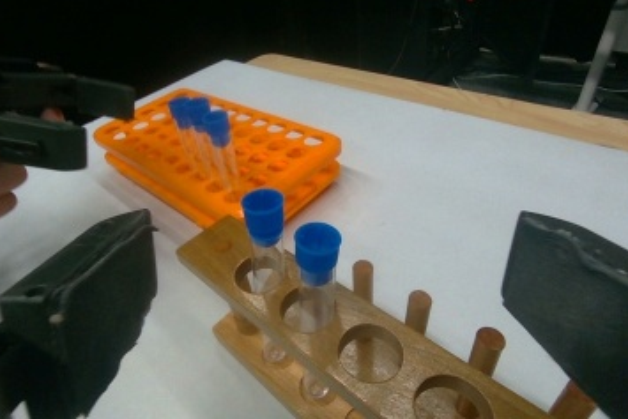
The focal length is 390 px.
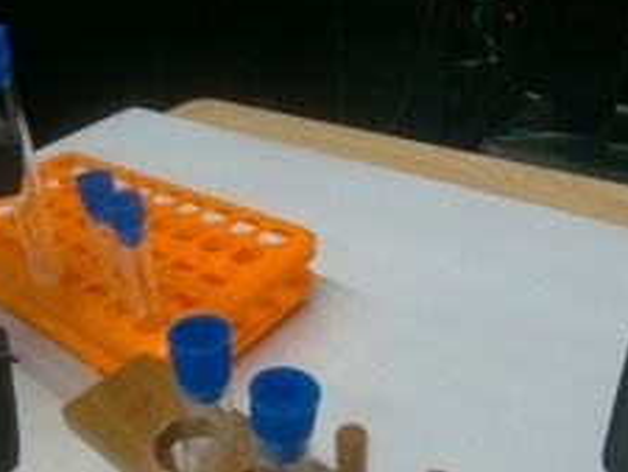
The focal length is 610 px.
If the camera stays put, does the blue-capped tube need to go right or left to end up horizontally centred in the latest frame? right
